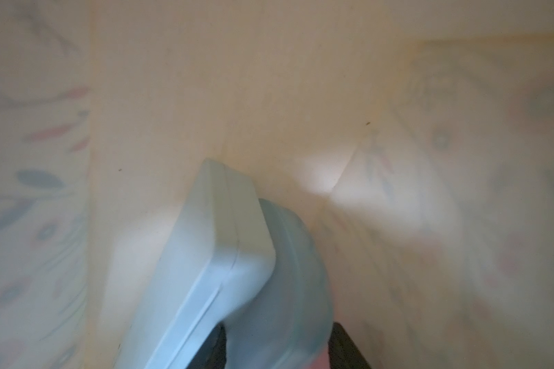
From the fingertips, the distance to the light blue case at pixel column 203, row 285 comes to 4 cm.
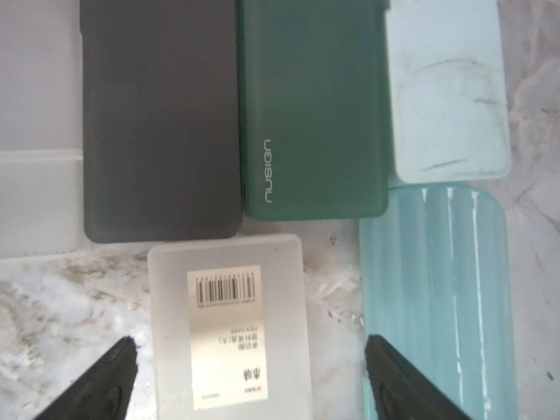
From the fingertips, the distance to the ribbed aqua case at pixel column 435, row 294 comes to 10 cm.
